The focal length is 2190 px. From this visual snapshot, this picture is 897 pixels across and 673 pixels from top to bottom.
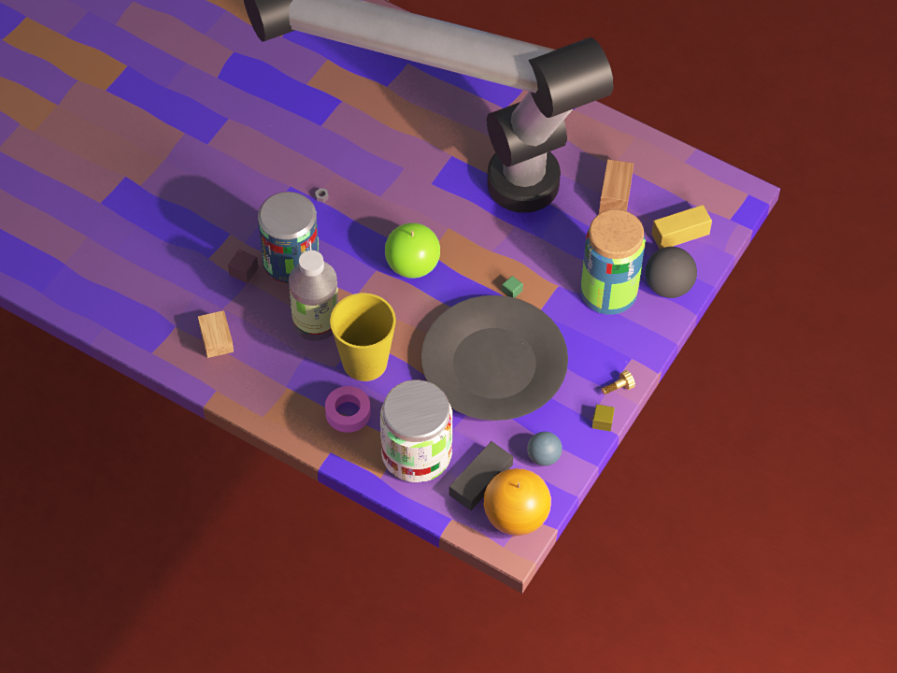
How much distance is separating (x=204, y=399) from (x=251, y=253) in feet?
0.745

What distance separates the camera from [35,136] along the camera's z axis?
9.763 ft

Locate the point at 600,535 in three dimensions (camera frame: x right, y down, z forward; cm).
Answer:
(25.7, 33.6, 371.2)

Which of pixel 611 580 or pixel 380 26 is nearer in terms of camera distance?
pixel 380 26

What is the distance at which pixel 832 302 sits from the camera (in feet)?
13.008

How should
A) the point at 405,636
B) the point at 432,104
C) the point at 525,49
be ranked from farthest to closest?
the point at 405,636, the point at 432,104, the point at 525,49

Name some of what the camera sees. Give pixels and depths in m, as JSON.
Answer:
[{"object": "ball", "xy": [545, 449], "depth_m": 2.680}, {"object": "plate", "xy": [495, 357], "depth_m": 2.791}]

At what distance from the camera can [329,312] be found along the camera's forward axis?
2.764 metres

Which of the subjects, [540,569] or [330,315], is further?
[540,569]

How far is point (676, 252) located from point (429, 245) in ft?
1.040

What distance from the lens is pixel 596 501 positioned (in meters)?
3.746

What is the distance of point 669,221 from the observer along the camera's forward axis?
2869mm

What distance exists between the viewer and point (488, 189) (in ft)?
9.610

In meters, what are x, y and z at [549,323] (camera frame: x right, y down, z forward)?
(0.129, -0.016, 2.802)

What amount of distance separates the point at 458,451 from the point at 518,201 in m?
0.371

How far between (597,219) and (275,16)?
472mm

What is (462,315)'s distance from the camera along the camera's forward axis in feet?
9.227

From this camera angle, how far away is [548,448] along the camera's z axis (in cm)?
268.1
